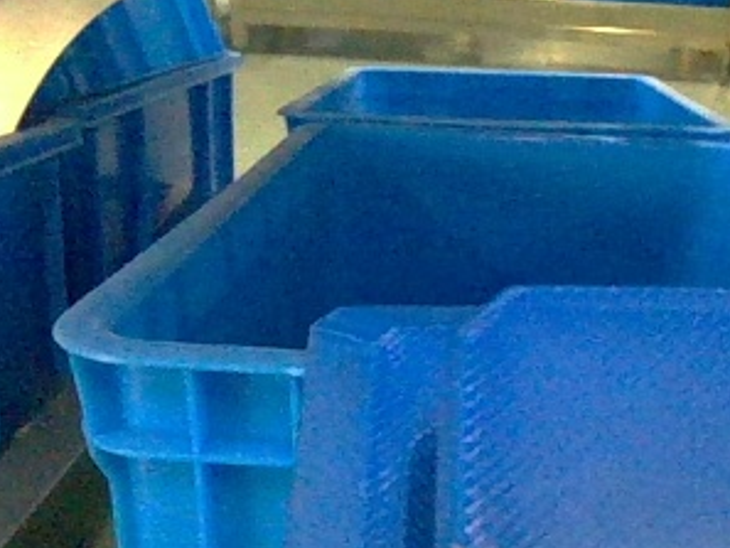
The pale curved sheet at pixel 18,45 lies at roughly 23.6 inches from the camera.
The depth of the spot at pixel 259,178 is 19.0 inches.
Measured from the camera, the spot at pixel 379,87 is 41.9 inches away.
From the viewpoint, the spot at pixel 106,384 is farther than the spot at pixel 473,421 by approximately 7.6 inches.
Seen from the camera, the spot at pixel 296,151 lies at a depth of 22.2 inches.
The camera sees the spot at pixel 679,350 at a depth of 2.6 inches.
